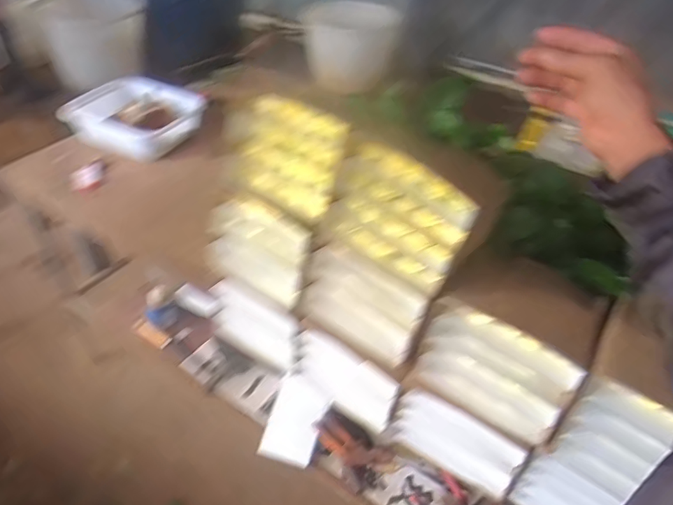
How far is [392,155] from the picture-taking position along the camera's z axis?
595 mm

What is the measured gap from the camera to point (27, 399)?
1.580 m

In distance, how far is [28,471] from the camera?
1.442m

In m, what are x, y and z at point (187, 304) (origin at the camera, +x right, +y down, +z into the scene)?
(-0.384, 0.134, 1.304)

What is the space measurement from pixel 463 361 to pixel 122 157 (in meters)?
0.957

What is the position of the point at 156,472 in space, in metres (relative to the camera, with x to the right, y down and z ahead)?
(-0.499, 0.608, 1.399)

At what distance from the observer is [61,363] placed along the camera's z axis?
164.5 centimetres

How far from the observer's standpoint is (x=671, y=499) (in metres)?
0.285

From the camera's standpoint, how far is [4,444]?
1.507 m

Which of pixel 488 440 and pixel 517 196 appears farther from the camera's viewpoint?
pixel 517 196

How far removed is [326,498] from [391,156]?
1.067 m

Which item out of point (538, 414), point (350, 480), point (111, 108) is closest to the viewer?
point (538, 414)

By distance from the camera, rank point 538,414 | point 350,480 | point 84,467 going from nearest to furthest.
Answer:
point 538,414, point 350,480, point 84,467

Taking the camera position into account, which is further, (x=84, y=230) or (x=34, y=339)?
(x=34, y=339)

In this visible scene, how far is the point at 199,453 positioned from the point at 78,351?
576mm

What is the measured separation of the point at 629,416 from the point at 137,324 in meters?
1.158

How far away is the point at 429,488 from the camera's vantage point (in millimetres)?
1102

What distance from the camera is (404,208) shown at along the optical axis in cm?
60.3

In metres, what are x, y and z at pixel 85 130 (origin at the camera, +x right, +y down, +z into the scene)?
(-0.614, -0.299, 1.236)

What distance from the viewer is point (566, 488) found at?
61.6 centimetres

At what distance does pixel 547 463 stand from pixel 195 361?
0.915 metres

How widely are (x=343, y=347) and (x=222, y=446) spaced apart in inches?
33.89

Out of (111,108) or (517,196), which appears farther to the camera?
(111,108)
